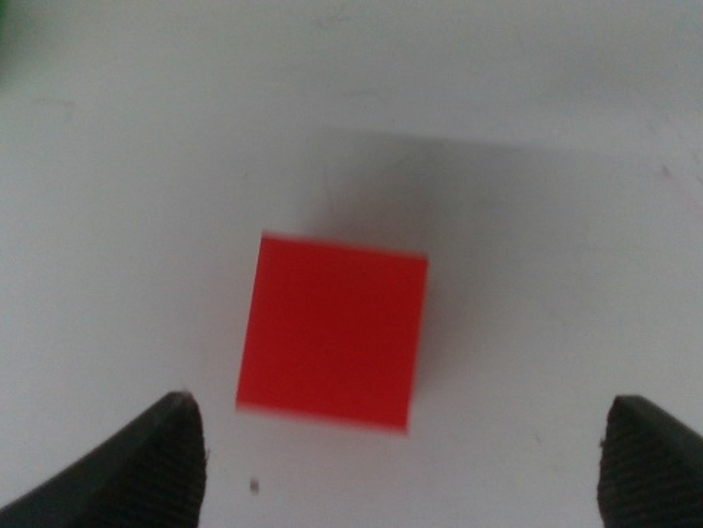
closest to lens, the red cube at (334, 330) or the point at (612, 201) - The red cube at (334, 330).
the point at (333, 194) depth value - 25 centimeters.
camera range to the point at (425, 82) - 25 centimeters.
